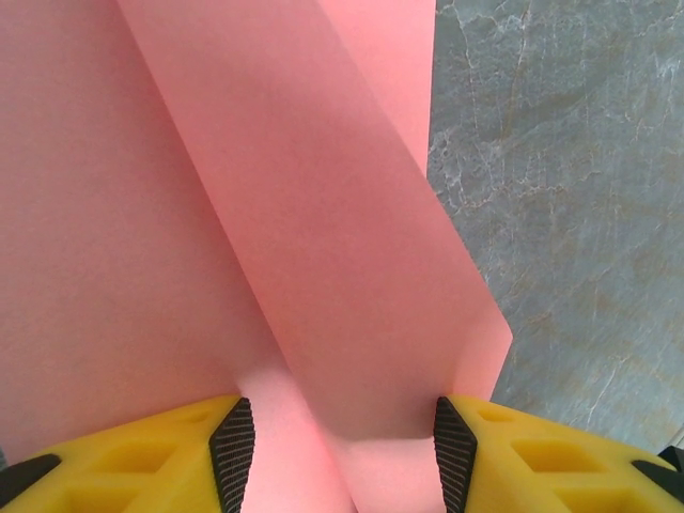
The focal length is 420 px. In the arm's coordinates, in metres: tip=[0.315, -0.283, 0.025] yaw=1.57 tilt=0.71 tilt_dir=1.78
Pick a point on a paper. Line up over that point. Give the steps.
Paper: at (131, 310)
Going straight down, the gripper lands at: (336, 408)
Gap right in the image ~ -0.036 m
Gap up in the image ~ 0.031 m
Image right, in the arm's axes = (cos(yaw), sin(yaw)) = (cos(1.57), sin(1.57)) = (0.001, 1.000)
Image up, in the arm's axes = (-sin(yaw), cos(yaw)) = (-1.000, 0.001)
Move = gap right * image right + gap up * image up = -0.036 * (0.001, 1.000) + 0.031 * (-1.000, 0.001) = (-0.031, -0.036) m
New position = tip + move = (0.315, -0.283) + (-0.031, -0.036) = (0.284, -0.319) m
Length of the move = sqrt((-0.031)**2 + (-0.036)**2) = 0.048 m
Already lined up (within 0.02 m)? 0.048 >= 0.02, so no
